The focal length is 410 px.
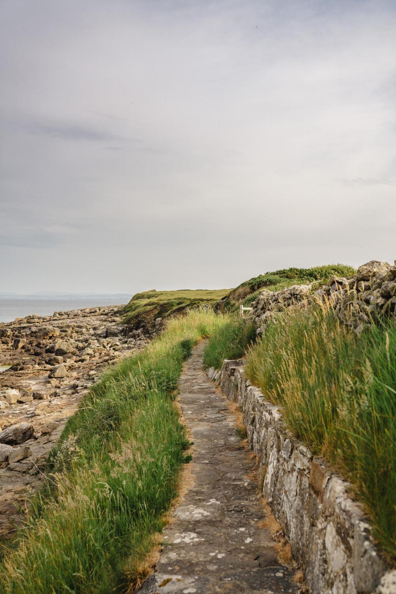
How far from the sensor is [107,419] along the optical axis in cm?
958

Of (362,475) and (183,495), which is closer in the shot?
(362,475)

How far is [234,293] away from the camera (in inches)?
1029

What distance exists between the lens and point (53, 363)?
26.7m

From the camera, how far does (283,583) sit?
3.41 meters

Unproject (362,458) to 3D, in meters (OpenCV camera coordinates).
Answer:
(1.15, 1.12, 2.84)

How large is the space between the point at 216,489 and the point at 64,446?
16.8 feet

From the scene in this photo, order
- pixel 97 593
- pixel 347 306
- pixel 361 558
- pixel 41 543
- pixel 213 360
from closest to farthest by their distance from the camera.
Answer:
pixel 361 558 → pixel 97 593 → pixel 41 543 → pixel 347 306 → pixel 213 360

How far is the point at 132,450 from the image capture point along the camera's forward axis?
5.84m

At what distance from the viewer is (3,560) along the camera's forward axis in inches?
235

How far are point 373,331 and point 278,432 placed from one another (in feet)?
5.19

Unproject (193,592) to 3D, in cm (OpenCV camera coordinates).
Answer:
(-4, 243, 334)

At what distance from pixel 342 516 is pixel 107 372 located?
1267cm

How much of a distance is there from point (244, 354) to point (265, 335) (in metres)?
2.15

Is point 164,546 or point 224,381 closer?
point 164,546

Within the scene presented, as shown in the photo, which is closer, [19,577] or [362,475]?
[362,475]

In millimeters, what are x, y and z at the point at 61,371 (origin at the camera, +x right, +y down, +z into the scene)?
(-7687, 4219, 22938)

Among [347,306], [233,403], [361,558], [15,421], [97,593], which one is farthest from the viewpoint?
[15,421]

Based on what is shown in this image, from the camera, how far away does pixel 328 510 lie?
3.10 m

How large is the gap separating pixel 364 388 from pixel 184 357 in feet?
39.9

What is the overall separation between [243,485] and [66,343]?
31.0 metres

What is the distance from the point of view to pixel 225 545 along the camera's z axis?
402cm

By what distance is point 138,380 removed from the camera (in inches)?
418
